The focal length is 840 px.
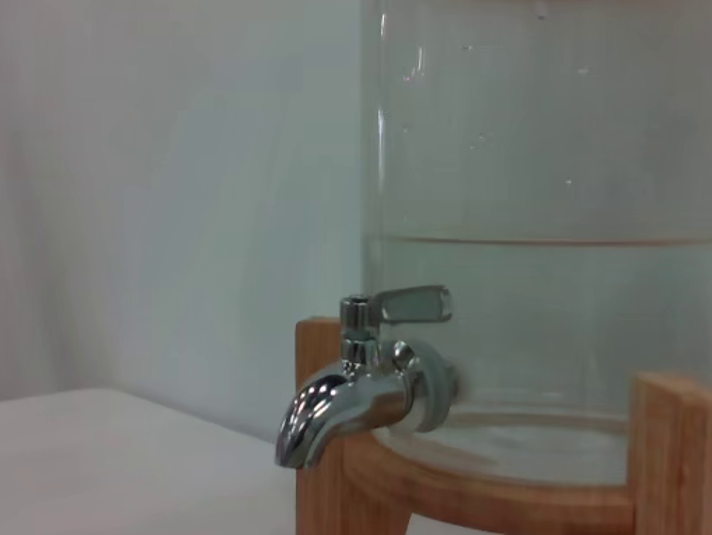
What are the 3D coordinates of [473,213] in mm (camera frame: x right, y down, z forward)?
(40, -18, 281)

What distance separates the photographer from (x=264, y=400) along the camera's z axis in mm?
692

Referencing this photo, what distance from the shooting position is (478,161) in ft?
0.917

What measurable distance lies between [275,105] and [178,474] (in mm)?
283

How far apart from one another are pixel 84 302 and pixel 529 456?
2.303 ft

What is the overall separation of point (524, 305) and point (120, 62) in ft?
2.028

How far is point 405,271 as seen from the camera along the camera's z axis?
0.296 meters

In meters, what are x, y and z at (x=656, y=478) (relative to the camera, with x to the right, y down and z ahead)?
(0.089, 0.063, 0.248)

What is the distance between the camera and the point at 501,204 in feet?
0.913

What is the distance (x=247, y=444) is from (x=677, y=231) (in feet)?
1.602

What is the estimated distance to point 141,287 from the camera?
0.813 m

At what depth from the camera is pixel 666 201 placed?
0.283 metres

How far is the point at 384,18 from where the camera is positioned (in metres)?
0.296

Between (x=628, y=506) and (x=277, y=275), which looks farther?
(x=277, y=275)

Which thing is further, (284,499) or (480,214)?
(284,499)

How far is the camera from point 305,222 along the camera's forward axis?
0.630 meters

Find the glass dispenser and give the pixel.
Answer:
(561,211)

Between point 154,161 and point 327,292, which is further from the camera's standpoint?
point 154,161
